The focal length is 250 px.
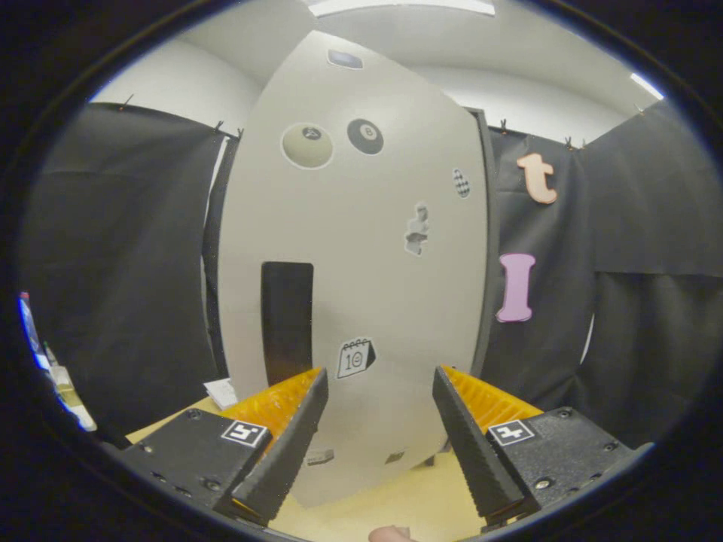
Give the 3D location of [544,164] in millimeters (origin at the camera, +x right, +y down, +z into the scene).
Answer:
(811, -571, 787)

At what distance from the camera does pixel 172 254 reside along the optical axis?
2.823 feet

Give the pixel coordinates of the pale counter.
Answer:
(405, 500)

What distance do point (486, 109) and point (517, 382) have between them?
151.9 centimetres

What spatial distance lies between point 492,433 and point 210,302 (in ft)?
4.115

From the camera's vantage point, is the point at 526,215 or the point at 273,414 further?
the point at 526,215

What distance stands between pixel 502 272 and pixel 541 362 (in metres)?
0.510

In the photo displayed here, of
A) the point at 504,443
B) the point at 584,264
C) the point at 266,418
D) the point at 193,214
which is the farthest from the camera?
the point at 193,214

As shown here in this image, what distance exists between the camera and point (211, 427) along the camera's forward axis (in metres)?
0.064

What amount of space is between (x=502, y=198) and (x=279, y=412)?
3.455 ft

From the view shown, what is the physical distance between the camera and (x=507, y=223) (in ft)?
2.762

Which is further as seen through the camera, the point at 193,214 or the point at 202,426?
the point at 193,214

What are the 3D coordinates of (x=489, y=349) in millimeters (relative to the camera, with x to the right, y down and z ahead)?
(511, 360, 851)

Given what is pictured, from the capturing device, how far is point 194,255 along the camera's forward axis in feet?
3.199

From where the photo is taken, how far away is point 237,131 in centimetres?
107.4

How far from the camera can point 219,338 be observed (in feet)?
3.387

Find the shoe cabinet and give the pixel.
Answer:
(352,248)

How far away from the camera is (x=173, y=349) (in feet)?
2.694

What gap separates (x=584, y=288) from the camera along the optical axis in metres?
0.737
